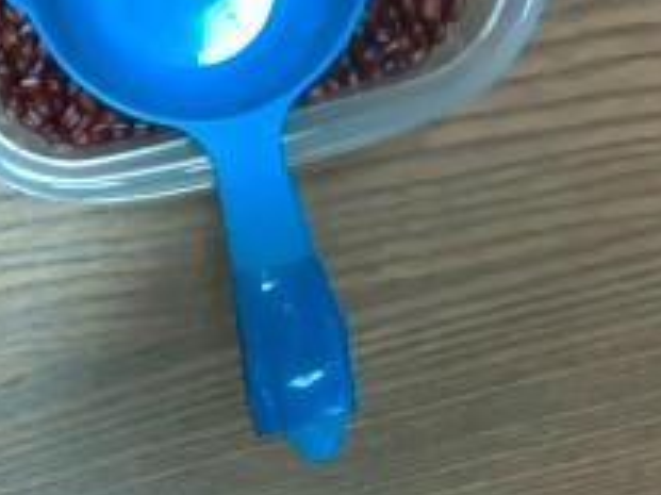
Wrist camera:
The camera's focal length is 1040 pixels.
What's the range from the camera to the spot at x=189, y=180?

Estimated at 27.0 centimeters.

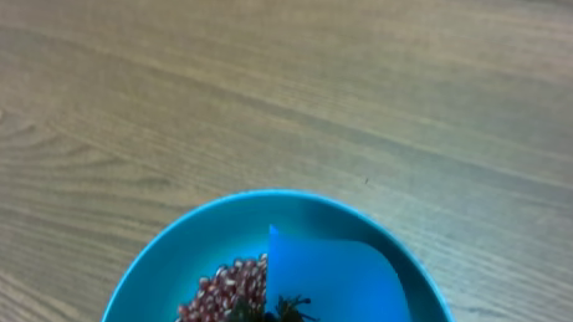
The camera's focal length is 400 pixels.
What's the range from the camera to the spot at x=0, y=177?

Estimated at 34.3 centimeters.

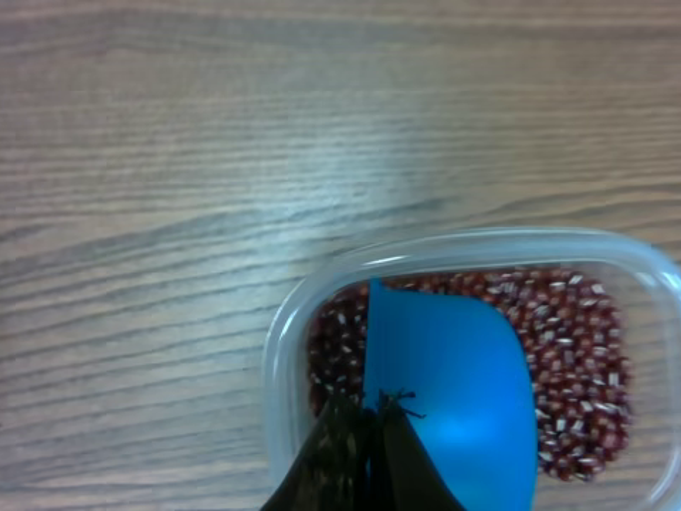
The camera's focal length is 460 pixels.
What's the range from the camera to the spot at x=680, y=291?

Estimated at 15.6 centimeters.

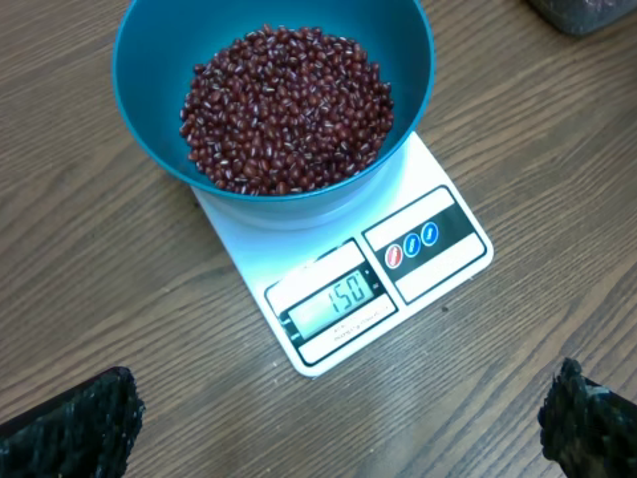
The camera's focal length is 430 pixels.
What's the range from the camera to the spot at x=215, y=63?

Estimated at 28.7 centimeters.

